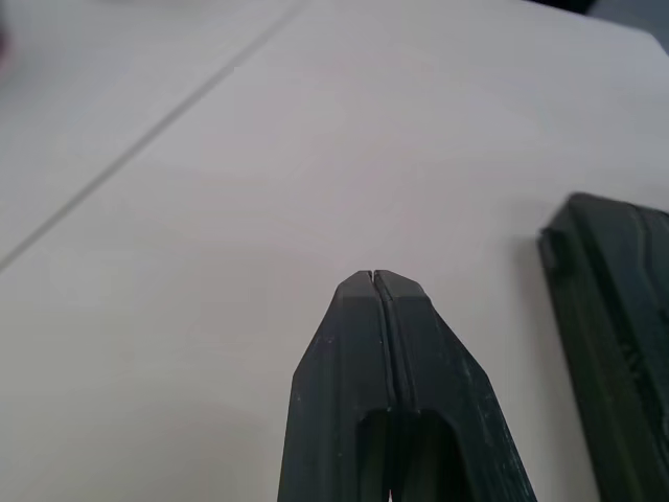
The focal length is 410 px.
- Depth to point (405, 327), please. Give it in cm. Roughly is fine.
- 7 centimetres
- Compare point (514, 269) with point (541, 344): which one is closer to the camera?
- Point (541, 344)
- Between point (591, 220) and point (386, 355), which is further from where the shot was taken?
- Point (591, 220)
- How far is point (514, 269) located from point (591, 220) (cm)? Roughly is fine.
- 4 centimetres
